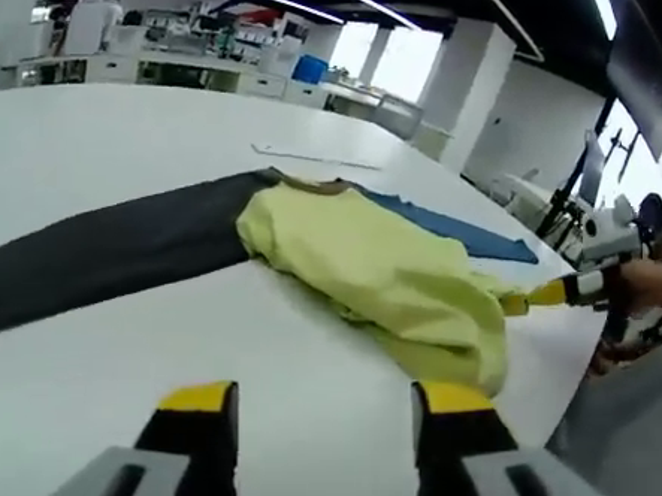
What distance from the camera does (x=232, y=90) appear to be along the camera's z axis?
7.143ft

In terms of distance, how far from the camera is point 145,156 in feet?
1.28

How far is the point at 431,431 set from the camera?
0.266 feet

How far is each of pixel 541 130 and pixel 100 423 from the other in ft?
18.74

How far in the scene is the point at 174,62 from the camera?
1.81 m

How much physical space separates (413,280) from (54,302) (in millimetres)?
292

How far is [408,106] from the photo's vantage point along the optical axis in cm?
274.1

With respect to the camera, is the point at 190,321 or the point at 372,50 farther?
the point at 372,50

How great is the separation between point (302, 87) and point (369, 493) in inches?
105.64

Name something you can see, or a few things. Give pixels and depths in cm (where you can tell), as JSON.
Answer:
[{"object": "white table", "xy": [54, 156]}, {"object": "yellow garment", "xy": [386, 271], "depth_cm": 27.1}, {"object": "dark grey garment", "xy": [69, 257], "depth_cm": 19.7}, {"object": "blue garment", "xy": [450, 226], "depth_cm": 53.9}]

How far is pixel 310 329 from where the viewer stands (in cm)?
24.1

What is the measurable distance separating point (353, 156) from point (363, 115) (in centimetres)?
275.2

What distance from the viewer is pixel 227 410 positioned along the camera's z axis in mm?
88

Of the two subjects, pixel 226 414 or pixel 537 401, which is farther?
pixel 537 401

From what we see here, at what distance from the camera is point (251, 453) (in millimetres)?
145

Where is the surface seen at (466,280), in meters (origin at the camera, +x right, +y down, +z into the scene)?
(0.125, 0.029, 0.273)

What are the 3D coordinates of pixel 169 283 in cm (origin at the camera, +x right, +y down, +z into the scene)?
(-12.7, 2.7, 22.6)

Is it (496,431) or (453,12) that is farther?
(453,12)
